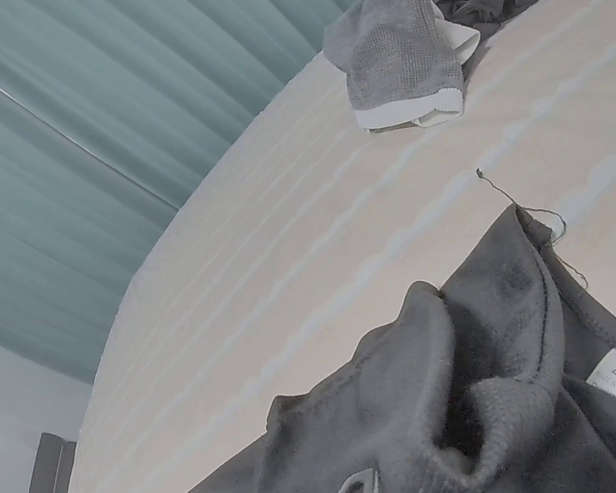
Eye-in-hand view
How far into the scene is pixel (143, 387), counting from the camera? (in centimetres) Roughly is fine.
52 centimetres

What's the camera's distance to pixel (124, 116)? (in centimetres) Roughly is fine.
143 centimetres

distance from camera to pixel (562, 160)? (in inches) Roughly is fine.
6 inches

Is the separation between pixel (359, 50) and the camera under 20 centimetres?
no

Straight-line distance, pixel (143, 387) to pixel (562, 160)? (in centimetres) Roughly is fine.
64 centimetres

